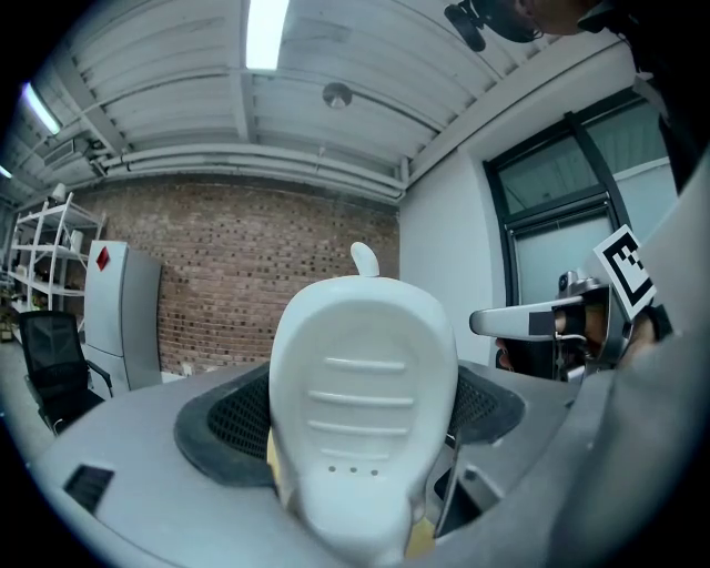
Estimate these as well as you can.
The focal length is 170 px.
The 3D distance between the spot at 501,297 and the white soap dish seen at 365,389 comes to 143 cm.
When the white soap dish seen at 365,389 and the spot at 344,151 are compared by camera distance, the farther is the spot at 344,151.
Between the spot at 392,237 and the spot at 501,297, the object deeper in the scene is the spot at 392,237.
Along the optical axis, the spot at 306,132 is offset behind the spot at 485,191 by 21 cm.
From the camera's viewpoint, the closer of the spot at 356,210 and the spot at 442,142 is the spot at 442,142.
